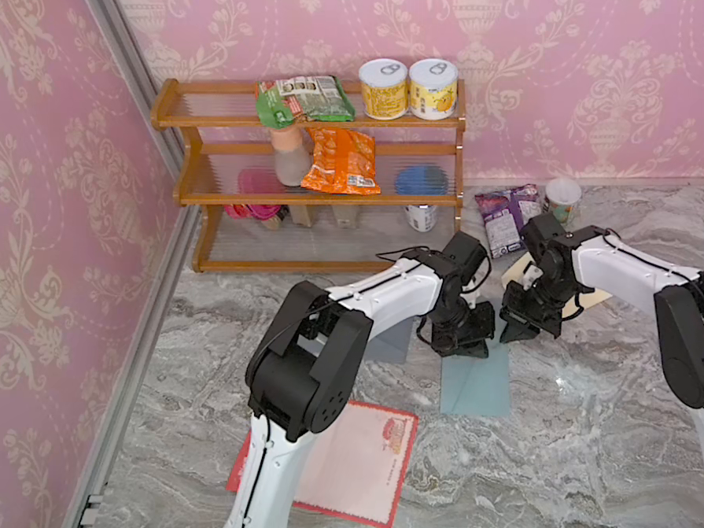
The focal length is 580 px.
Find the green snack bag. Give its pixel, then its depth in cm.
(282, 104), 88.3 cm
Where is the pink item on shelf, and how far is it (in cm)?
(250, 182), 105.0 cm
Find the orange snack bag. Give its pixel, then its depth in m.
(344, 161), 1.002 m
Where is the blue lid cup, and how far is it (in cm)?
(421, 178), 108.5 cm
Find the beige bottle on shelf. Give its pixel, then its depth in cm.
(291, 145), 95.5 cm
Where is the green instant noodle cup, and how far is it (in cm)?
(562, 194), 111.6 cm
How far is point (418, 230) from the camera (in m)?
1.115
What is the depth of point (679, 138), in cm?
118.1
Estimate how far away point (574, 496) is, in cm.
83.3
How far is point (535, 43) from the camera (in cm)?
101.0
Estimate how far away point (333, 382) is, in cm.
55.9
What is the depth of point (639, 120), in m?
1.134
